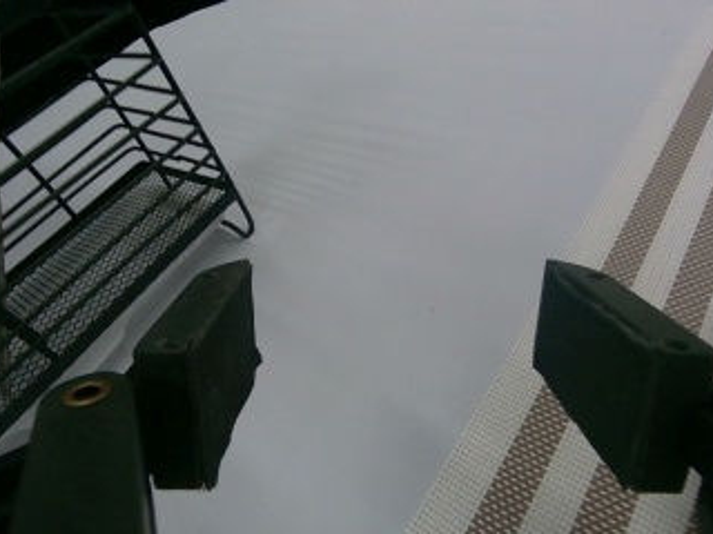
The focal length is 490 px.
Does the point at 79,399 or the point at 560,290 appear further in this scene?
the point at 560,290

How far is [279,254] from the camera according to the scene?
0.233 metres

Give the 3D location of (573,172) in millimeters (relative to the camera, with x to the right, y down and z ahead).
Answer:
(97, -43, 217)

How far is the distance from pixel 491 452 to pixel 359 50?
0.307m

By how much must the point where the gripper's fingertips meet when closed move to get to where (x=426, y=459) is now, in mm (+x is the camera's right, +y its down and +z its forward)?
(14, 54, 40)

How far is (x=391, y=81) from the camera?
31.5 cm

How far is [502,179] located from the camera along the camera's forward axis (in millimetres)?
227

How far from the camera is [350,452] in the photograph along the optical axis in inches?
6.32

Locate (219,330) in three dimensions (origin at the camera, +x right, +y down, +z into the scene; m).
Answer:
(-0.022, 0.010, 0.078)

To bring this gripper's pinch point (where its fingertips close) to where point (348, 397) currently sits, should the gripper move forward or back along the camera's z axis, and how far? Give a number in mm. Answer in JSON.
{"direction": "forward", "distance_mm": 61}

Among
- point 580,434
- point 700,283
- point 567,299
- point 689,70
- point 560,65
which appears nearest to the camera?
point 567,299

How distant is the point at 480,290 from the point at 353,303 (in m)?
0.051

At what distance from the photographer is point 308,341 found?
19.5cm

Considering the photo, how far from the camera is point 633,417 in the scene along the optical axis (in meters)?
0.069

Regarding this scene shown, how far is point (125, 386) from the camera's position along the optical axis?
66mm

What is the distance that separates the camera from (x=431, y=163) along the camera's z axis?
248 millimetres

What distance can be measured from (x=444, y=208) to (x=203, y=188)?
12.1 centimetres

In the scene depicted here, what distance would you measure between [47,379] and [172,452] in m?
0.138

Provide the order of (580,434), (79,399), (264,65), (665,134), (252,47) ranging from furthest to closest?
1. (252,47)
2. (264,65)
3. (665,134)
4. (580,434)
5. (79,399)

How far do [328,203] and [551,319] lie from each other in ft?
0.563

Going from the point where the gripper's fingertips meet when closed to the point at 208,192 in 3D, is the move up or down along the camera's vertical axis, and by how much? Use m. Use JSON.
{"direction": "up", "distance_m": 0.044}

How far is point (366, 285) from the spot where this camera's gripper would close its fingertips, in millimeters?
94

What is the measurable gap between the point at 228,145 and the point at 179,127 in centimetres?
5.8

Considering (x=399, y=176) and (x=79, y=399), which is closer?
(x=79, y=399)

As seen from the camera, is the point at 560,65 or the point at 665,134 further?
the point at 560,65

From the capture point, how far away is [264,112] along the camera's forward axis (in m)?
0.333

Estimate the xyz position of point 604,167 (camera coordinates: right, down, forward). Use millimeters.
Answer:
(110, -44, 214)
